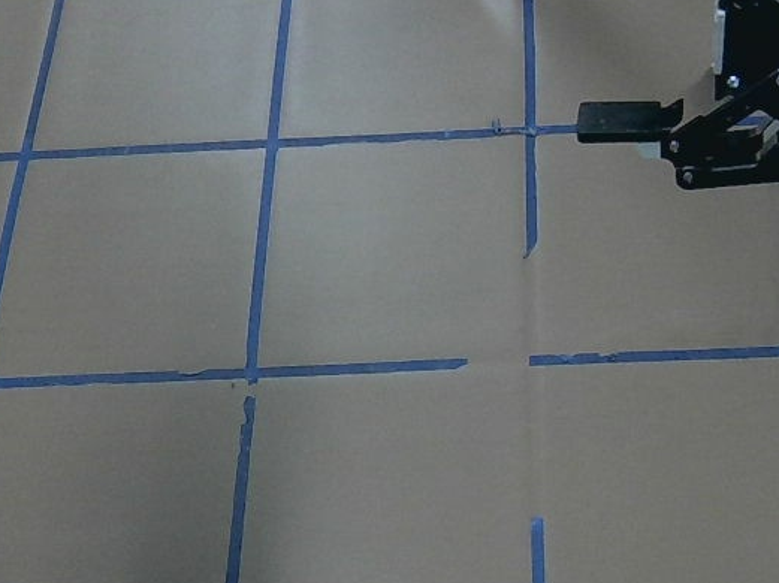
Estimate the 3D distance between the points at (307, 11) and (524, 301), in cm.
40.1
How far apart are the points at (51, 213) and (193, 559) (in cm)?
38.0
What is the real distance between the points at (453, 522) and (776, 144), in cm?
45.1
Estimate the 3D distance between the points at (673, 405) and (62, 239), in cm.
57.6
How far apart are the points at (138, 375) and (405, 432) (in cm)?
24.1
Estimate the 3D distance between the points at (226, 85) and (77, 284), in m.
0.248
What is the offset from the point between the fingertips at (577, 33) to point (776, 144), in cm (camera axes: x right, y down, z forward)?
9.2, 4.2, 2.5
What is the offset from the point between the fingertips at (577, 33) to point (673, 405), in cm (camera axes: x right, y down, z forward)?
10.5, 17.1, 41.2
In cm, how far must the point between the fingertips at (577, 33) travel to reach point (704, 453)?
46.2
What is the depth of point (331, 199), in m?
0.962
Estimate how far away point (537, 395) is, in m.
0.868
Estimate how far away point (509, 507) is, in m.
0.831
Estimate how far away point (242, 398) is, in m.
0.885
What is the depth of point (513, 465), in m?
0.846
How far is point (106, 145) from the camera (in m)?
1.000
